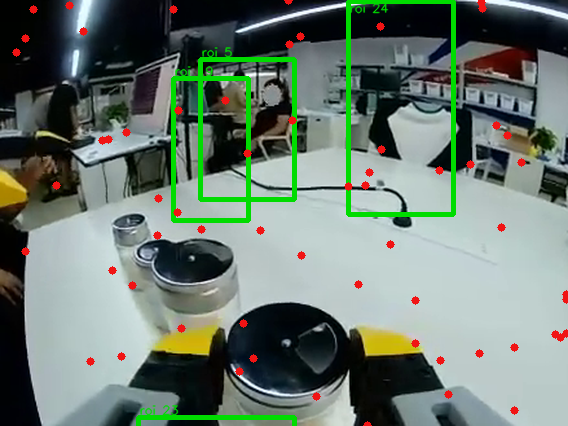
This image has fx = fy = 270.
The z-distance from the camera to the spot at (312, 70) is 521.8 cm.
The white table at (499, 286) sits 29.1 cm from the camera.
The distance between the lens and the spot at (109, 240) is 40.9 cm.
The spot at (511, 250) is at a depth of 37.1 cm.
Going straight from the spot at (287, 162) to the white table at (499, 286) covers 74.5 cm.
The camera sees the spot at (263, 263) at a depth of 37.1 cm.
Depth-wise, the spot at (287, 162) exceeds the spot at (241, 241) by 49.1 cm.
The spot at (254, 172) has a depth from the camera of 80.4 cm.
